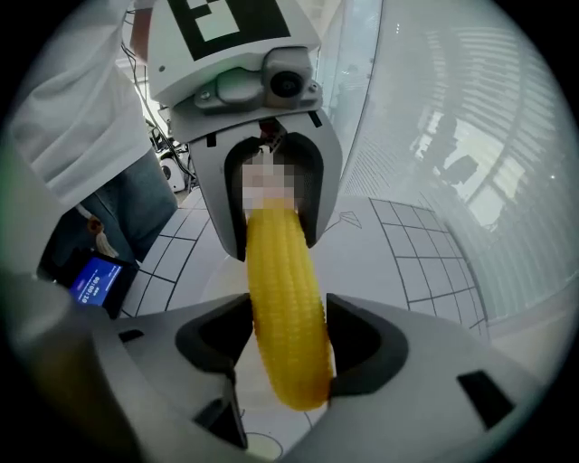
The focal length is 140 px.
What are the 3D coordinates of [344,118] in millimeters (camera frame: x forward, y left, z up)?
(897, -450, 903)

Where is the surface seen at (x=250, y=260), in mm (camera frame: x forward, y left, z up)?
(95, 28, -23)

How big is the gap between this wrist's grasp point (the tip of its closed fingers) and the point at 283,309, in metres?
0.035

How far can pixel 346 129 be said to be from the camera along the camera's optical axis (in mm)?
871

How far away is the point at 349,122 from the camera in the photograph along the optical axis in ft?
2.640

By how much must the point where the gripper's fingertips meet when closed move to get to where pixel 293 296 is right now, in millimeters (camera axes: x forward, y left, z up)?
(-29, -10, 12)

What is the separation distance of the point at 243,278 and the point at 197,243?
0.324 feet

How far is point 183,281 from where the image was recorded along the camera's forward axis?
0.142 metres

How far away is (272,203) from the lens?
0.133 m

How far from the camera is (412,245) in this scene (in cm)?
18.5

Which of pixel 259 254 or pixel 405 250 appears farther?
pixel 405 250

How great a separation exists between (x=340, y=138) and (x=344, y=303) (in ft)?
4.344

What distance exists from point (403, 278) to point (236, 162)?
0.236 m

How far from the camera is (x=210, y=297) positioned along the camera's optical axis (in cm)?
12.5

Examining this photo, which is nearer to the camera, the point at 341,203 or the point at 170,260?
the point at 170,260

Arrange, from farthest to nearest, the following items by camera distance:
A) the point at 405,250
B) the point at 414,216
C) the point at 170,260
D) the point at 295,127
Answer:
1. the point at 414,216
2. the point at 405,250
3. the point at 170,260
4. the point at 295,127

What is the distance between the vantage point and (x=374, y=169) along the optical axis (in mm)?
573

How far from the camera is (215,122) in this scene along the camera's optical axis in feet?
0.220

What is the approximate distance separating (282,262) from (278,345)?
0.051 m

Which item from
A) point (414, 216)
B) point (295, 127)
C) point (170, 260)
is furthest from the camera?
point (414, 216)

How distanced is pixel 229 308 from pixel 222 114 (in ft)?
0.383

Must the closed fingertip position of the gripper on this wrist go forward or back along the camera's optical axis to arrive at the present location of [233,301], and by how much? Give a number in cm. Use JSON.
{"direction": "back", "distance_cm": 3.1}

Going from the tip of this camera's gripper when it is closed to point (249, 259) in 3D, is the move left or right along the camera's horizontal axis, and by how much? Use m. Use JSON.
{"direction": "left", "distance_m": 0.022}

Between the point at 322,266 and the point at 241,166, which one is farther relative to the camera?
the point at 322,266

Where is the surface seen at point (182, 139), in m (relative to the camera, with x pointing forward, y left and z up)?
(0.064, 0.068, 0.056)

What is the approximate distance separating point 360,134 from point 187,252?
3.218ft

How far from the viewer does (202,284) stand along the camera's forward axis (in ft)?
0.472
